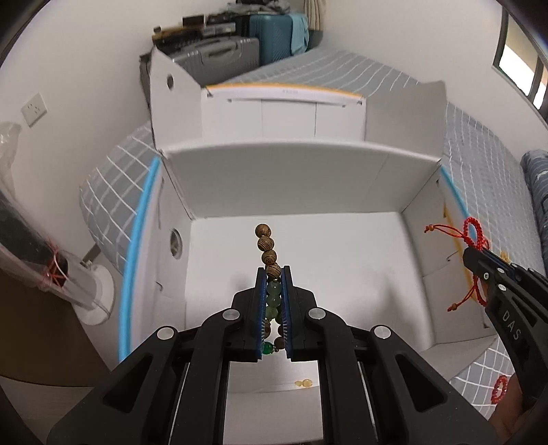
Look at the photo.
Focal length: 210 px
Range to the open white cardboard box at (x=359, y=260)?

Around 10.2 inches

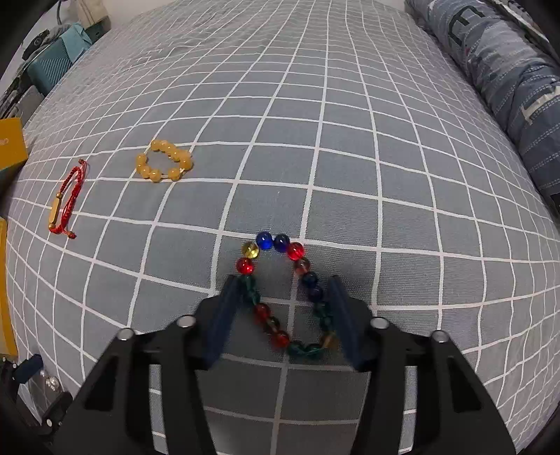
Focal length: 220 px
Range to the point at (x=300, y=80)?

Around 8.2 inches

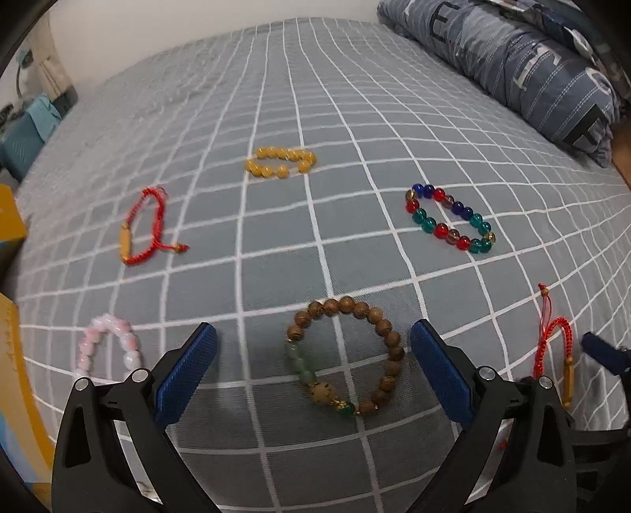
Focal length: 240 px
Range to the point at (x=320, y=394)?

Around 4.0 inches

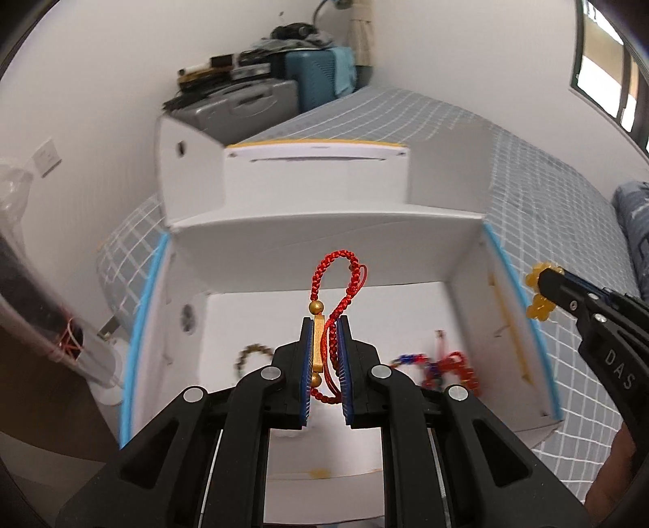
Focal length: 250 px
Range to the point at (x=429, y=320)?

Around 11.4 inches

